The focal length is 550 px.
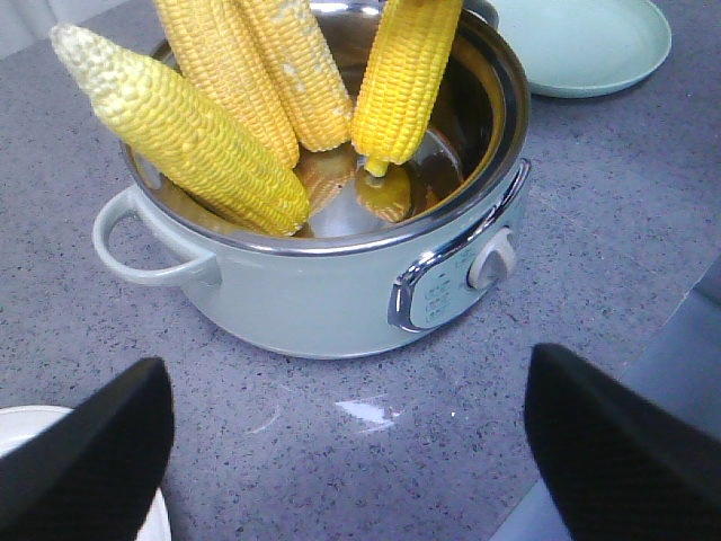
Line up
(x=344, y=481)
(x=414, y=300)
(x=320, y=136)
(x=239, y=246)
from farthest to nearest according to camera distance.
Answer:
(x=320, y=136) > (x=344, y=481) > (x=414, y=300) > (x=239, y=246)

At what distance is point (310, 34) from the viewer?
366 mm

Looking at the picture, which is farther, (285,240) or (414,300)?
(414,300)

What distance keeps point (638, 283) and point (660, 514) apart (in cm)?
36.6

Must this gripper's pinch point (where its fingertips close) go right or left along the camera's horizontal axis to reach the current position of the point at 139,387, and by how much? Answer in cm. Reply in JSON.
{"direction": "left", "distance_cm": 3.8}

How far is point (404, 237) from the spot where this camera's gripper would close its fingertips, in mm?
154

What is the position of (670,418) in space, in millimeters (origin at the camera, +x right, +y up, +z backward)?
(50, -26, -87)

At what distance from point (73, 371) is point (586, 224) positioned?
38.5cm

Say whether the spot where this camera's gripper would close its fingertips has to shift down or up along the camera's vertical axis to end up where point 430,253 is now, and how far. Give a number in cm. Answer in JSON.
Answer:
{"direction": "up", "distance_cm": 2.7}

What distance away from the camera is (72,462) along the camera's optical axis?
0.080 meters

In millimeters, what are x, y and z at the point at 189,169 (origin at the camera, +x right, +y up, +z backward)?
(-80, 40, -283)

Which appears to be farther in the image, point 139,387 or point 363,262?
point 363,262

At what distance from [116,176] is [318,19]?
0.222m

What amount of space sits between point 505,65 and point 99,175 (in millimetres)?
347

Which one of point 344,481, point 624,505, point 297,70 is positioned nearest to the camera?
point 624,505

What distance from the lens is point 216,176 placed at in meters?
0.292

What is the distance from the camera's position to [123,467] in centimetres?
9.6

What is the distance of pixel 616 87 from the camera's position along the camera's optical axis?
0.494 m

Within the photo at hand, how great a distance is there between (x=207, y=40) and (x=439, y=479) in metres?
0.293

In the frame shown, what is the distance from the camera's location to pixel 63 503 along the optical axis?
77 millimetres

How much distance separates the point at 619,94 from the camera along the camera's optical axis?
519 mm

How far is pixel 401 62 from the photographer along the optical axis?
1.153 ft

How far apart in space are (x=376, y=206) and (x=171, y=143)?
0.179 m

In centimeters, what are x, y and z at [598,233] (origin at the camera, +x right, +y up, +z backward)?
(19.0, 1.1, -42.8)

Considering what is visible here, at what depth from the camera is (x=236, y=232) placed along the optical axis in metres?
0.276

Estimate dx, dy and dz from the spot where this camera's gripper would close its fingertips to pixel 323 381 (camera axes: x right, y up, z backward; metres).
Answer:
(-0.016, -0.058, -0.246)

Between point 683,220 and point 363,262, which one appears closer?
point 363,262
